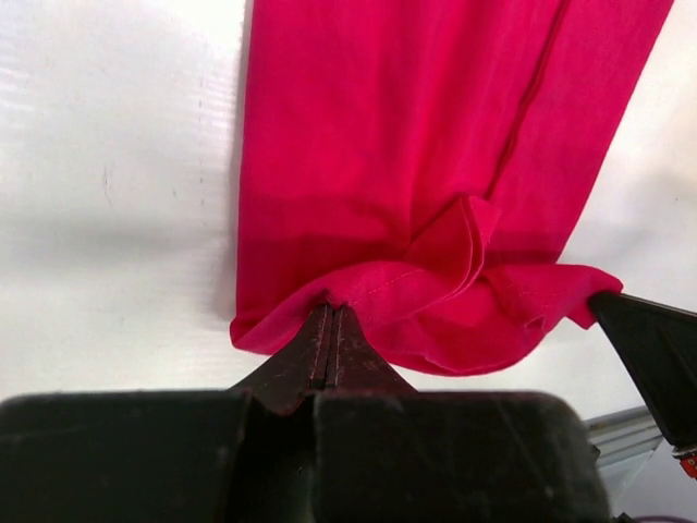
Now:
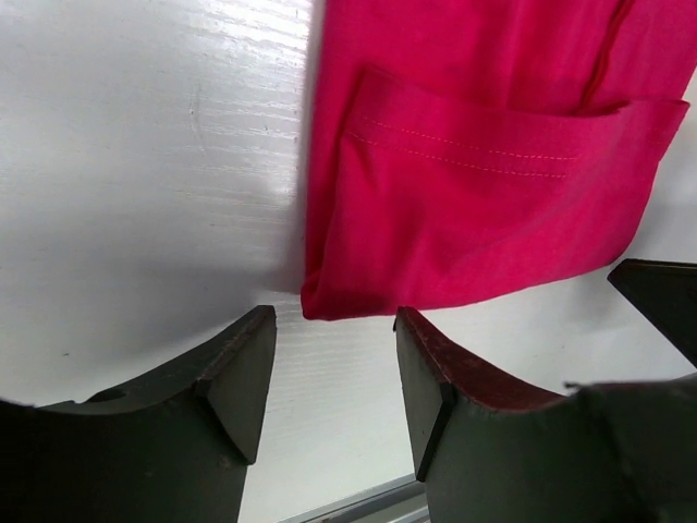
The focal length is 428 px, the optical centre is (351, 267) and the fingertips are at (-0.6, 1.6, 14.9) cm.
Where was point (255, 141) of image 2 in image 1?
[176, 202]
